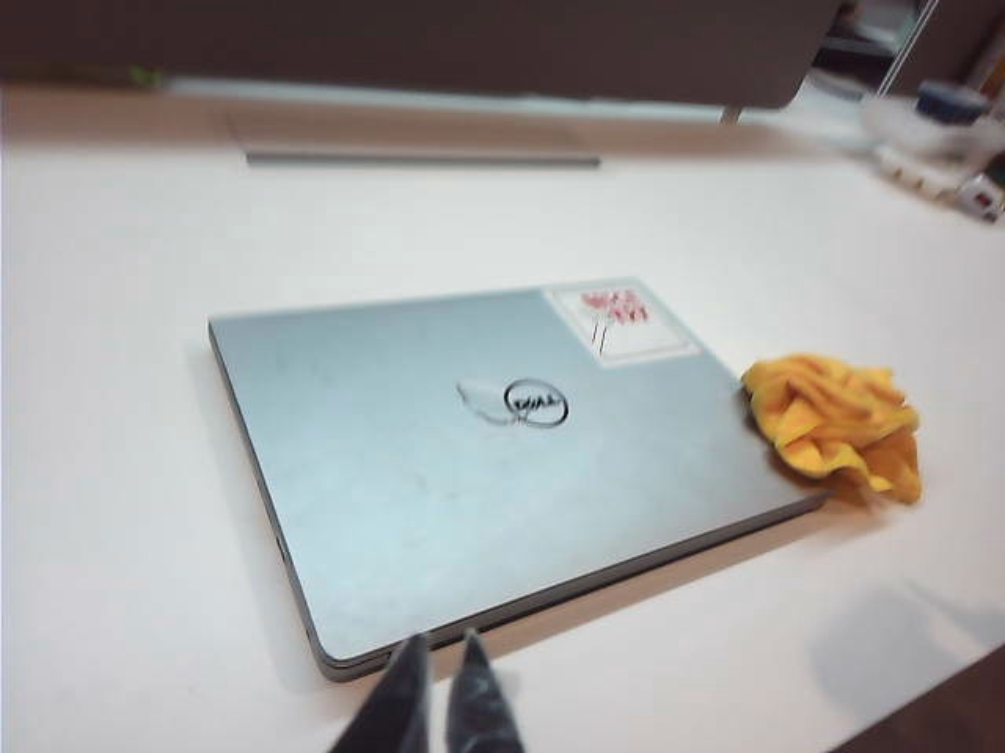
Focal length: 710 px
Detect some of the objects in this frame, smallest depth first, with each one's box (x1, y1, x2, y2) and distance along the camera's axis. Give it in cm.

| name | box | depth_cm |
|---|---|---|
| silver laptop | [209, 279, 824, 681] | 36.5 |
| yellow cloth | [743, 355, 922, 502] | 44.6 |
| black monitor | [0, 0, 837, 107] | 88.7 |

